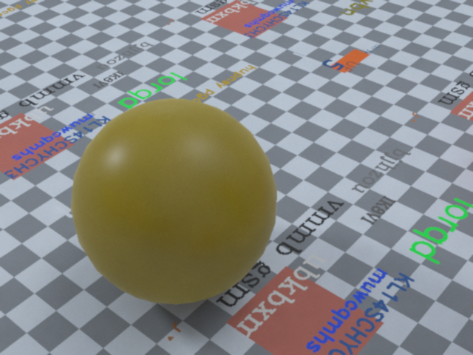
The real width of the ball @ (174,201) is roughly 6.9 centimetres.
